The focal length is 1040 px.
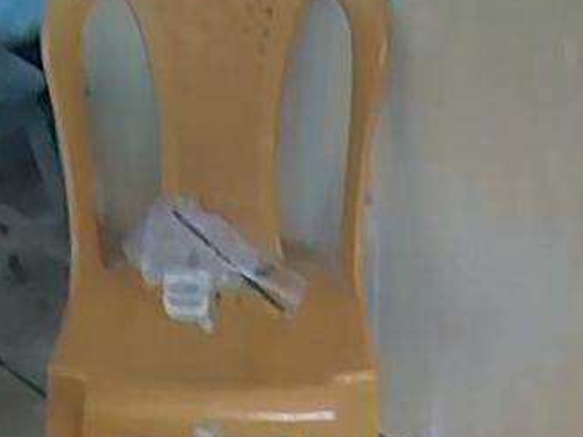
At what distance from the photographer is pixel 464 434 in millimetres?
1628

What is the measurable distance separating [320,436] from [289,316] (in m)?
0.250

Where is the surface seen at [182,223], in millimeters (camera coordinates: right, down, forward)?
(-152, 8, 1447)

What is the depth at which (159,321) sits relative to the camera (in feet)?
4.549

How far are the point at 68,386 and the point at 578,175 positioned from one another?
0.634 metres

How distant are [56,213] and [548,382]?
3.026 feet

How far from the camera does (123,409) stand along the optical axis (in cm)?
119.9

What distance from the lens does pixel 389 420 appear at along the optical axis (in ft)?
5.526

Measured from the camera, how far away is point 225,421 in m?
1.229

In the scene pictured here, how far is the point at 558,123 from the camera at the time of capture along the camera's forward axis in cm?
92.7

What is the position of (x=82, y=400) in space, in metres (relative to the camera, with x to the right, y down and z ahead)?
(-0.251, 0.219, 1.233)

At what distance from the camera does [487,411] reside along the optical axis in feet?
5.284

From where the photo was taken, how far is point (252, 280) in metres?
1.429

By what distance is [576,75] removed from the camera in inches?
33.83

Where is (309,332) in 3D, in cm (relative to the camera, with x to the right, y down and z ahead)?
(2.6, 16.5, 149.4)
